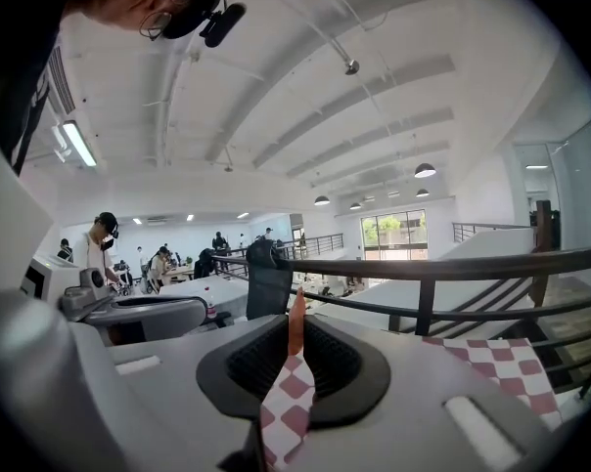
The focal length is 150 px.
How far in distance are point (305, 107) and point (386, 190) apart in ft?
13.870

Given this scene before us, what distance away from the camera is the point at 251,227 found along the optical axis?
546.9 cm

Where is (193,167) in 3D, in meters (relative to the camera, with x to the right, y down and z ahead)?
(-2.743, -1.863, 3.347)

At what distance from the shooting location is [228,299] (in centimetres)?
106.0

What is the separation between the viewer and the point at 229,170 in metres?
3.020

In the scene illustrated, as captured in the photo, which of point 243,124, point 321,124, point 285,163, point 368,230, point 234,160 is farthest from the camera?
point 368,230

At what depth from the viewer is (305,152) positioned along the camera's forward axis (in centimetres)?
412.5

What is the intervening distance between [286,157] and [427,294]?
470.7 centimetres

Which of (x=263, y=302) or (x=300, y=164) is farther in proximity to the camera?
(x=300, y=164)

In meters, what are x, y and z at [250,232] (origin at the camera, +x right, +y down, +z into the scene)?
(-1.675, -0.151, 5.445)

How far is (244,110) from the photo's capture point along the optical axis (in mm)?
2168

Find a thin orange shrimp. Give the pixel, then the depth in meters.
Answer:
(296, 324), 0.104 meters

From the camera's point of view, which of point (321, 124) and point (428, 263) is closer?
point (428, 263)

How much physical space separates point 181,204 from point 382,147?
18.631 ft

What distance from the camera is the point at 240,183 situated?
14.109ft

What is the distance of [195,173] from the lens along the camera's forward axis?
11.479 ft

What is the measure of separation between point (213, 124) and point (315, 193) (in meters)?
4.417

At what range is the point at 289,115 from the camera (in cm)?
266.8
